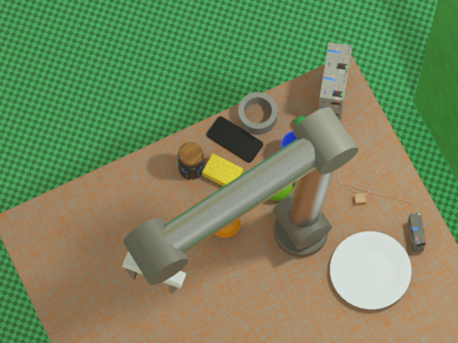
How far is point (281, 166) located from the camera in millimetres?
4801

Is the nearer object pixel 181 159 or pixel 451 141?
pixel 181 159

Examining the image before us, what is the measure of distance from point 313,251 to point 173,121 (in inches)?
41.48

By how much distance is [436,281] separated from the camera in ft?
17.680

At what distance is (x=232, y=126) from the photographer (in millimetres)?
5525

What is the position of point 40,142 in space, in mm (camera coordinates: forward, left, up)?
(6267, 578, 89)

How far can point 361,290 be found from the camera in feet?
17.637

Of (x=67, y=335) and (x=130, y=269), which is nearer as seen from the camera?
(x=130, y=269)

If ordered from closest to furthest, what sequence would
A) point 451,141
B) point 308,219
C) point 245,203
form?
point 245,203 < point 308,219 < point 451,141

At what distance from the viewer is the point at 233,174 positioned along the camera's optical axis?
544.9 cm

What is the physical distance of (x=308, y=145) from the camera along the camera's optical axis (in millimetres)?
4806

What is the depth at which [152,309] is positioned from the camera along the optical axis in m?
5.361

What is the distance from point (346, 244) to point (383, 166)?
248mm

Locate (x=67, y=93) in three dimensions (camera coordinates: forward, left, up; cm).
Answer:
(632.1, 49.9, 24.0)

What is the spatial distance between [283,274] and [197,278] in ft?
0.737

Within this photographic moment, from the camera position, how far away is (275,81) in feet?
20.786

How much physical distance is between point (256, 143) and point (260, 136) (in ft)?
0.094

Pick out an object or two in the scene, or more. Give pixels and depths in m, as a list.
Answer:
- jar [190, 161]: 5.370 m
- plate [371, 270]: 5.394 m
